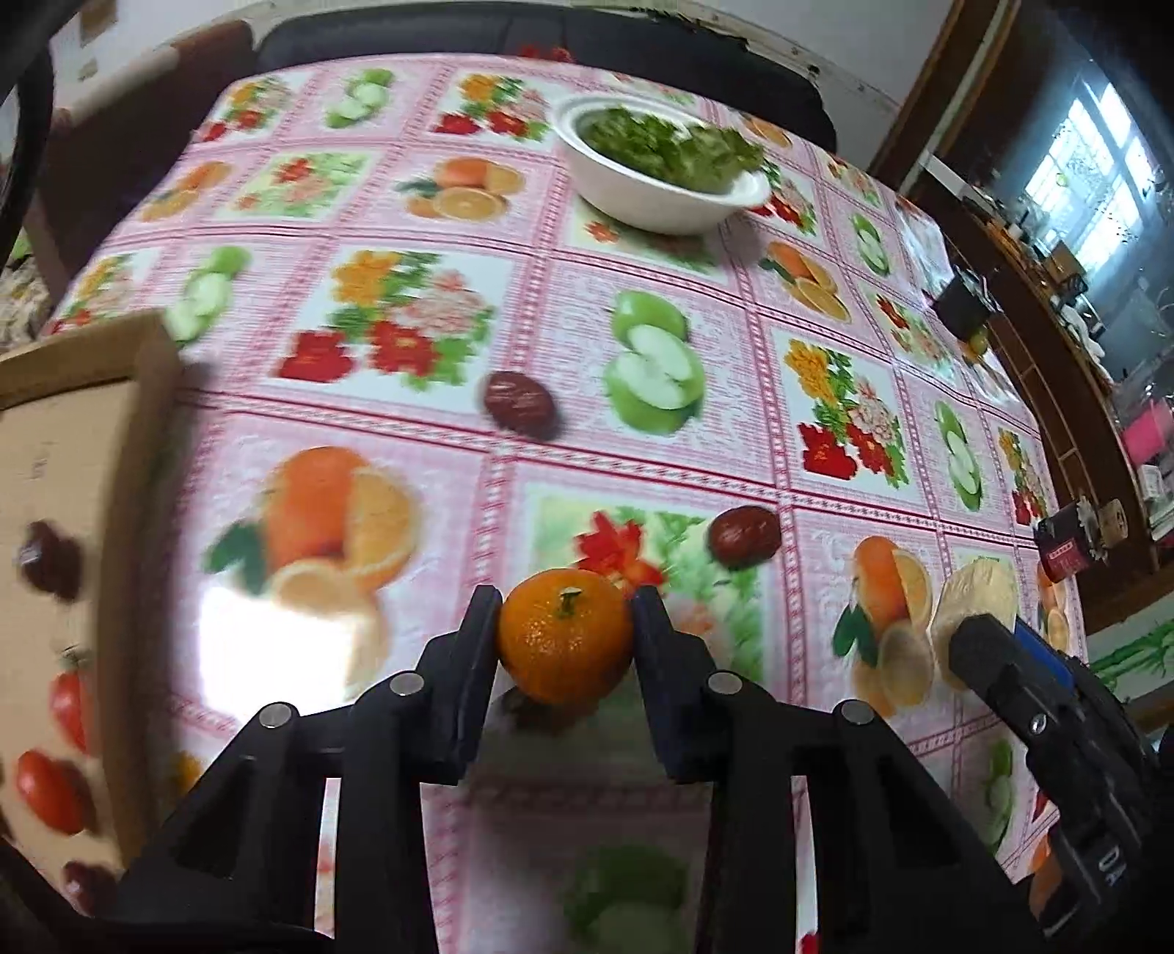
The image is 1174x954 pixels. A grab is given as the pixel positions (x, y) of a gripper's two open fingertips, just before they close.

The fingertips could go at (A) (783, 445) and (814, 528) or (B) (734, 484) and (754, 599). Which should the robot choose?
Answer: B

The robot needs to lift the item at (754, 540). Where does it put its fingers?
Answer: [[728, 492], [745, 591]]

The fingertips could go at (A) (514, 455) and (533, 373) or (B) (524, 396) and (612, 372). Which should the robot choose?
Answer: A

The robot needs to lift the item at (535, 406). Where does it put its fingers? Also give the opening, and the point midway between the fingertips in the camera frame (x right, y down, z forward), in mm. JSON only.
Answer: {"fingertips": [[502, 453], [528, 371]], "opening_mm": 40, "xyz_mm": [-19, -28, 174]}

